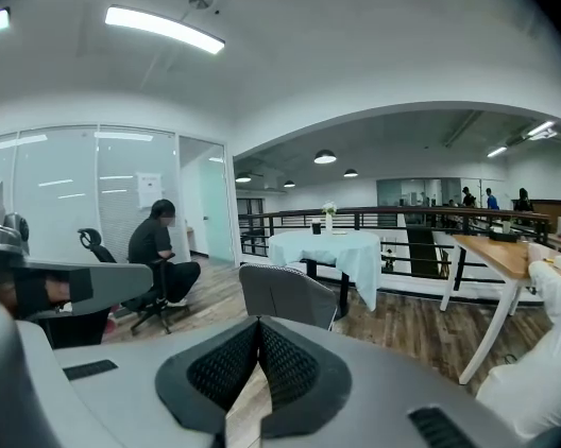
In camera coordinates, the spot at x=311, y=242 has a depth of 49.0 inches.
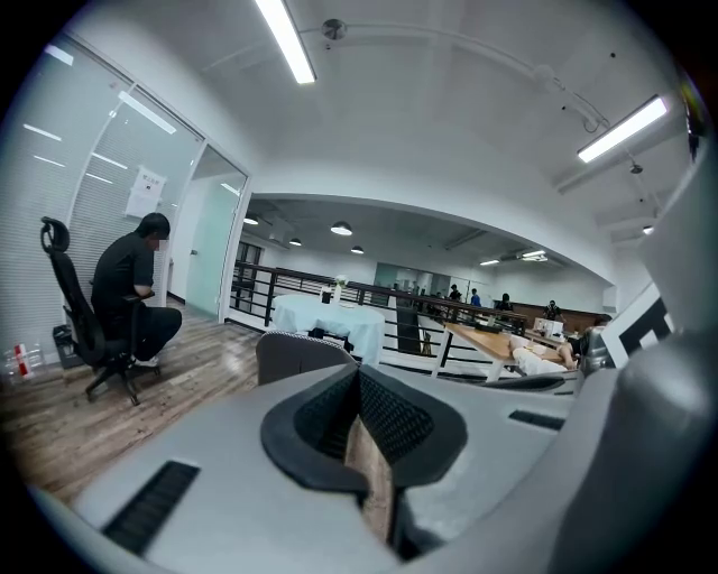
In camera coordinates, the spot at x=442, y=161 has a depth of 79.2 inches.
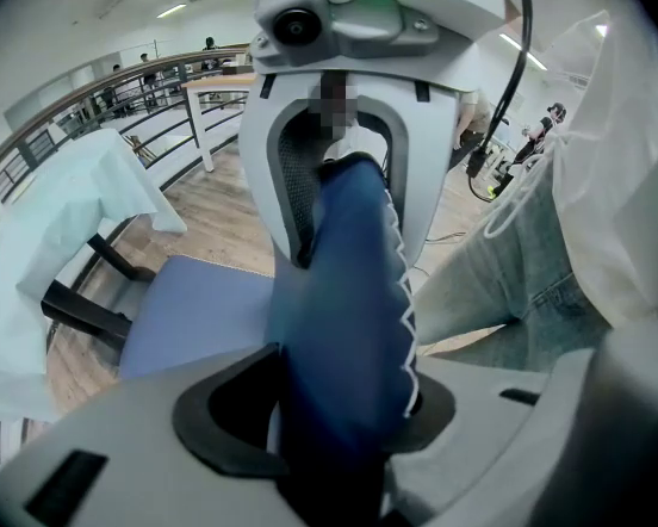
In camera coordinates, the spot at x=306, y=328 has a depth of 3.9 inches.
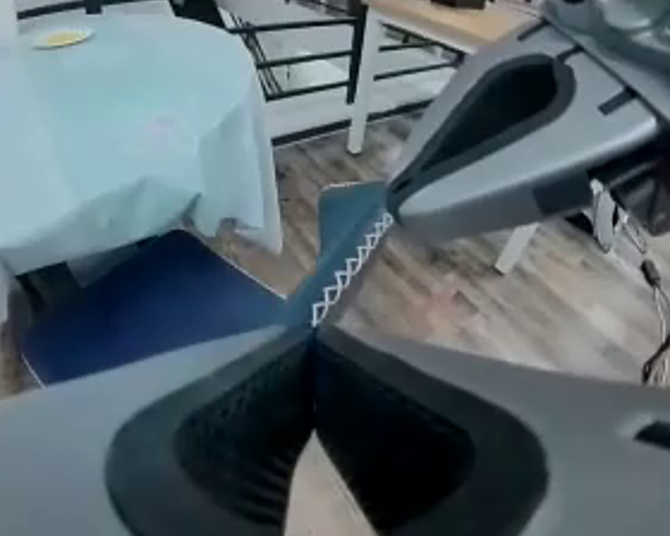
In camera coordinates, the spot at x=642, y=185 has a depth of 4.1 inches.
